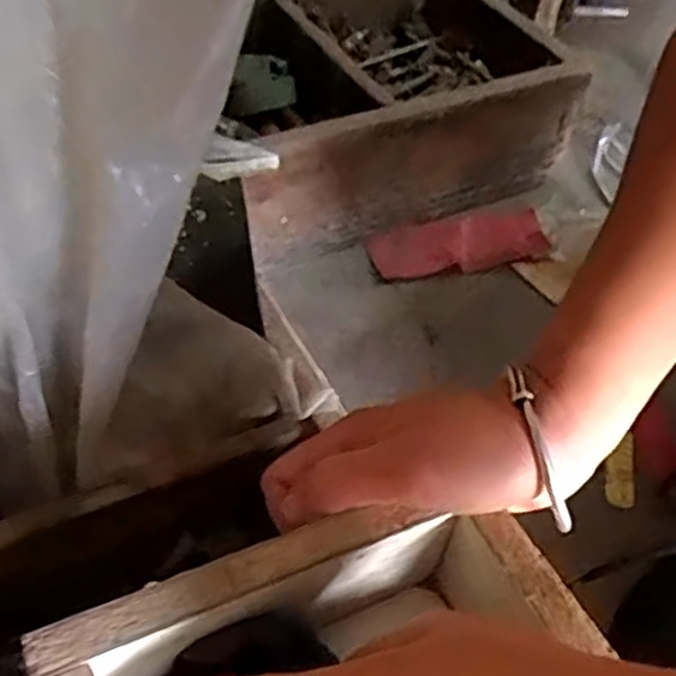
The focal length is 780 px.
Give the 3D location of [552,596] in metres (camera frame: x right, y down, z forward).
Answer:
(0.074, 0.090, 0.267)

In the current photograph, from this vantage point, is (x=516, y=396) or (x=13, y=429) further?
(x=13, y=429)

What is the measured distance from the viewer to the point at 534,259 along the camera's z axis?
0.68 m

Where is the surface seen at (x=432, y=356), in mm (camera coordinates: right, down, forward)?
(72, 15, 603)

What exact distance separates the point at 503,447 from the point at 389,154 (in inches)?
15.67

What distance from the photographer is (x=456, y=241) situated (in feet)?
2.25

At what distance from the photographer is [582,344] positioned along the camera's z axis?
0.29 metres

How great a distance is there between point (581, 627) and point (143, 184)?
8.78 inches

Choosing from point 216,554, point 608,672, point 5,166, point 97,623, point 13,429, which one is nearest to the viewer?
point 608,672

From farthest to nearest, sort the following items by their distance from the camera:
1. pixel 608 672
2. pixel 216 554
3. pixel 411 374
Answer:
pixel 411 374, pixel 216 554, pixel 608 672

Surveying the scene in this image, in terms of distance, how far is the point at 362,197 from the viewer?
2.109 ft

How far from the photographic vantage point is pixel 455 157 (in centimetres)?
67.6

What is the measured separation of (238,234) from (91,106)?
0.21 meters

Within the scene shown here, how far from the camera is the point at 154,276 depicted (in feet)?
1.07

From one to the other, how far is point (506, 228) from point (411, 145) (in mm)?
121

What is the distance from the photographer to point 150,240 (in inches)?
12.42

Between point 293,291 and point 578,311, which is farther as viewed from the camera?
point 293,291

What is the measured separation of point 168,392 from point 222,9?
187mm

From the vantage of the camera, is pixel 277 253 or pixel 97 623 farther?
pixel 277 253

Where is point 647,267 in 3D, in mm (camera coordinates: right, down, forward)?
(114, -25, 295)

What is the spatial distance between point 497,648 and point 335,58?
593 mm

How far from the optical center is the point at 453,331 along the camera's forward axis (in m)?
0.62

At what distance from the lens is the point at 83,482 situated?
0.37 metres
